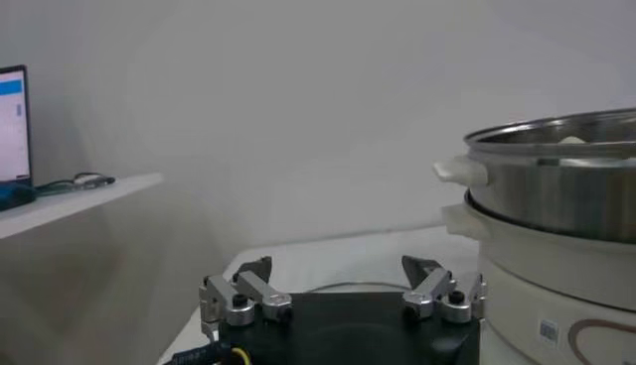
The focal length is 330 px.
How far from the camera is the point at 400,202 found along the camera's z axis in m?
0.716

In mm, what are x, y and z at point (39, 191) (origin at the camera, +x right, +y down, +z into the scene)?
(-465, 10, 532)

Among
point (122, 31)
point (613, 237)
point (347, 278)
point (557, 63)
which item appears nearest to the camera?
point (613, 237)

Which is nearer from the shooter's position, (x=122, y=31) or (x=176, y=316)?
(x=122, y=31)

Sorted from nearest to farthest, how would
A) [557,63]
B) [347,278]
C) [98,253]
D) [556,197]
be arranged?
[556,197]
[347,278]
[557,63]
[98,253]

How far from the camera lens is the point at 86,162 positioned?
743mm

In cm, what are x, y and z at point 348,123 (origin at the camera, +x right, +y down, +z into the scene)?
(5.7, -13.1, 68.8)

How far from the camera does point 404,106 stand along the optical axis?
2.207 ft

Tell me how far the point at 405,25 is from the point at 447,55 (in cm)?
10.2

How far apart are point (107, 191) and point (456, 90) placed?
2.151ft

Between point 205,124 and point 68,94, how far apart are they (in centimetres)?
31.7

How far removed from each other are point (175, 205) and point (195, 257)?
0.431 ft

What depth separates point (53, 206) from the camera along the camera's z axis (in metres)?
0.404

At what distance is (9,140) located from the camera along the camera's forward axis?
0.631 meters

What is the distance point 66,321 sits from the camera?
831mm

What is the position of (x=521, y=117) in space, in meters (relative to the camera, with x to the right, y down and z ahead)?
(0.408, -0.139, 0.661)

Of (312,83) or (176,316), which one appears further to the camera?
(176,316)

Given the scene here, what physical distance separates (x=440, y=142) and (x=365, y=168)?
0.166 meters

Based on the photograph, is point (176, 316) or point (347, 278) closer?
point (347, 278)

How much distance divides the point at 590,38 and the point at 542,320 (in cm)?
61.3

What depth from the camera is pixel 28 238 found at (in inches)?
31.10

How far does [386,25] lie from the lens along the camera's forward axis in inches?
25.30

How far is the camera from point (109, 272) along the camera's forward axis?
794 mm
